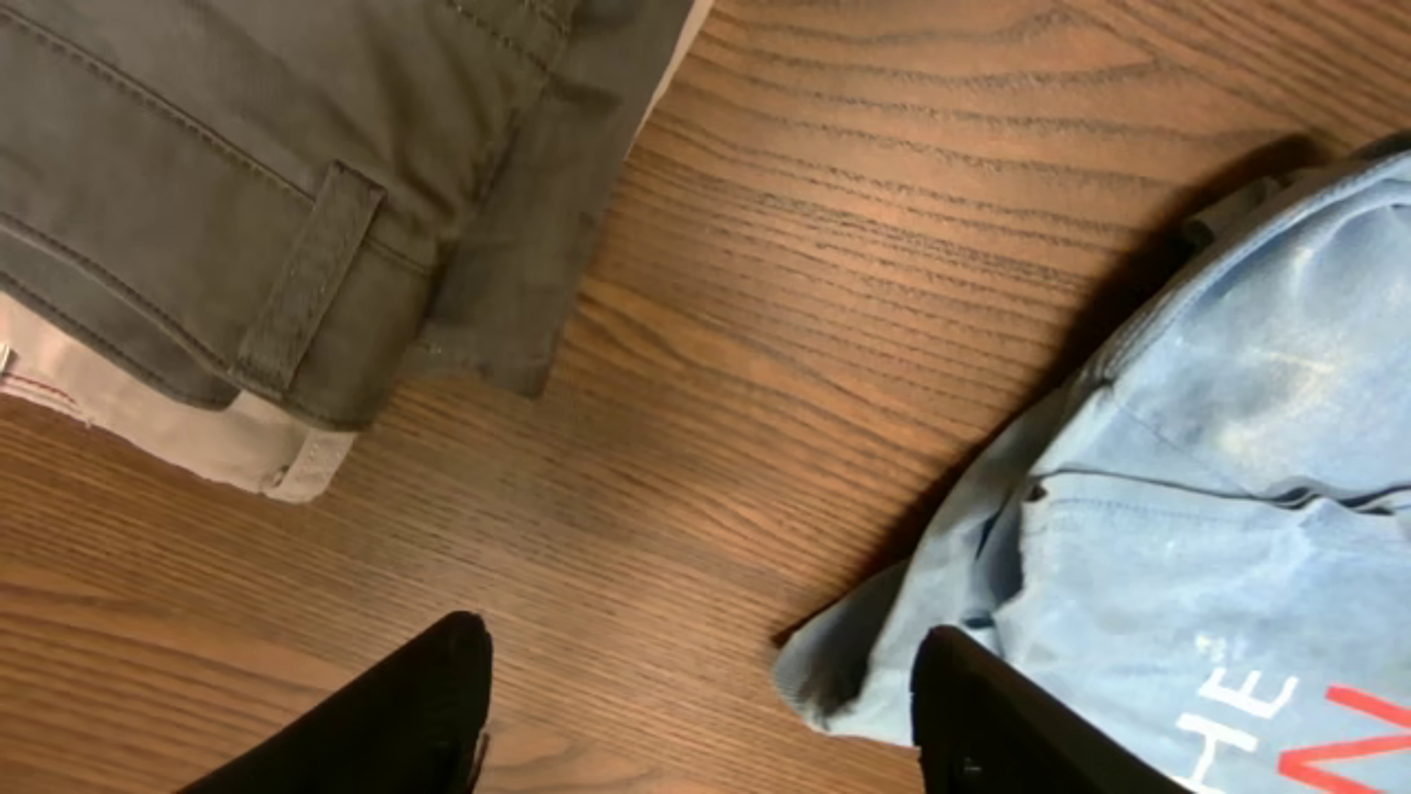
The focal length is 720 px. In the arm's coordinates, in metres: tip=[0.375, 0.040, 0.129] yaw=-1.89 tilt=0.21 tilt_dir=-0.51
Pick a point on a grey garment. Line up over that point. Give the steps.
Grey garment: pixel (261, 146)
Spot straight below the gripper: (689, 398)
Gap right in the image ≈ -0.081 m
Gap up in the image ≈ 0.068 m
Image right, in the arm's axes = (cos(yaw), sin(yaw)) = (cos(-1.89), sin(-1.89)) = (-0.314, -0.949)
Image up, in the arm's axes = (-sin(yaw), cos(yaw)) = (0.949, -0.314)
Move = gap right × image right + gap up × image up = -0.081 × (-0.314, -0.949) + 0.068 × (0.949, -0.314) = (0.090, 0.056) m
Target = tip + move = (0.375, 0.040) + (0.090, 0.056) = (0.465, 0.096) m
Distance to move = √(0.090² + 0.056²) = 0.106 m
Already lined up (within 0.02 m)? 0.106 ≥ 0.02, so no
